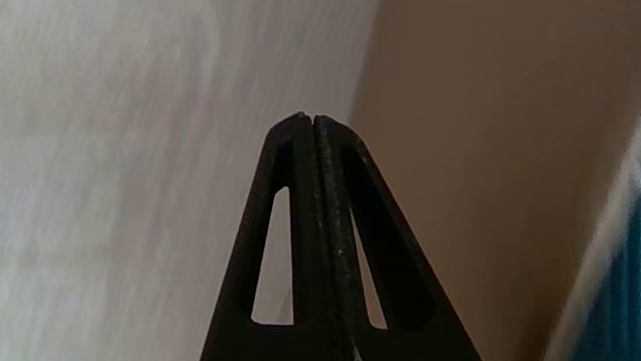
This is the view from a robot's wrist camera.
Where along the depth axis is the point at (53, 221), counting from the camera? 211 mm.
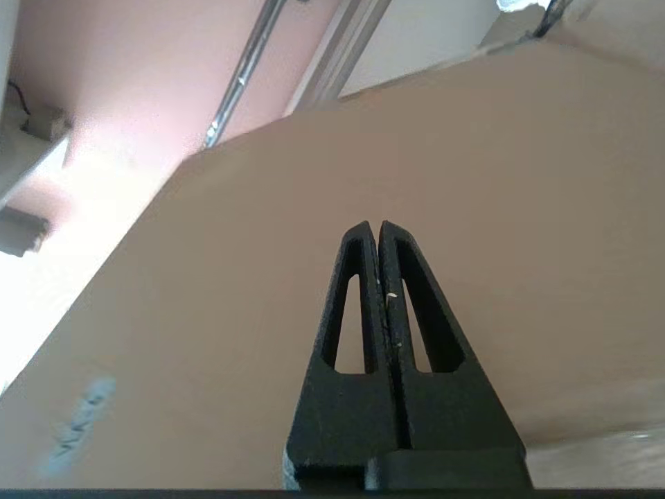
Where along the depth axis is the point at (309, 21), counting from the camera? 975 mm.
